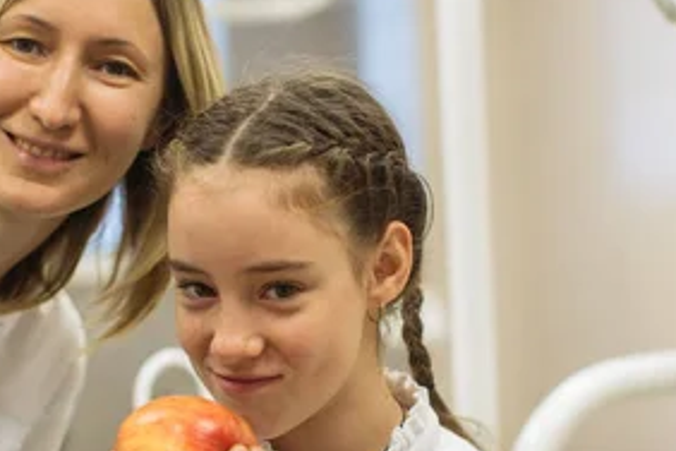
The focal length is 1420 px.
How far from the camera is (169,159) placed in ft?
3.29

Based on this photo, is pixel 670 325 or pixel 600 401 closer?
pixel 600 401

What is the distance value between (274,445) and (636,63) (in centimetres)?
186

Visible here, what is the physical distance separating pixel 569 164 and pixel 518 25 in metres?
0.32

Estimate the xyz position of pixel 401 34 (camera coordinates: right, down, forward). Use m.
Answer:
(0.14, -0.42, 3.20)

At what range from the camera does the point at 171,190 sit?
3.19 feet

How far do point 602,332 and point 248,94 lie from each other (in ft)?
6.31

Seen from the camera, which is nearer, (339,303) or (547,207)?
(339,303)

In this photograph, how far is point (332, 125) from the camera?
98cm

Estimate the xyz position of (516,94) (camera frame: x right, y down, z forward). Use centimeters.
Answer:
(37, -27, 303)

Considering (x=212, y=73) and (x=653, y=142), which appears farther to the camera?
(x=653, y=142)

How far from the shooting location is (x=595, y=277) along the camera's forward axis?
285 cm

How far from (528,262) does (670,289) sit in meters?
0.51

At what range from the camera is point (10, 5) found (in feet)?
3.64

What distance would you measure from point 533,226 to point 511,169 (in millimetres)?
132

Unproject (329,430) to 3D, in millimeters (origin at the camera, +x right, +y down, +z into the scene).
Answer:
(-6, 144, 993)

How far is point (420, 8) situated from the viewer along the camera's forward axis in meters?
3.11

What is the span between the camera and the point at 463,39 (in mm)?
1350

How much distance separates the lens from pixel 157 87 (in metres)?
1.14

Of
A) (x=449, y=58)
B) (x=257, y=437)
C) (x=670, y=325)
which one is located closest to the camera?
(x=257, y=437)

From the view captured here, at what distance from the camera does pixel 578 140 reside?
9.54 ft

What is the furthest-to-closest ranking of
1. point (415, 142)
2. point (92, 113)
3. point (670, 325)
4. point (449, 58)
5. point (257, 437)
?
point (415, 142) > point (670, 325) > point (449, 58) > point (92, 113) > point (257, 437)

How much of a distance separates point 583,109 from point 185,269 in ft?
6.78
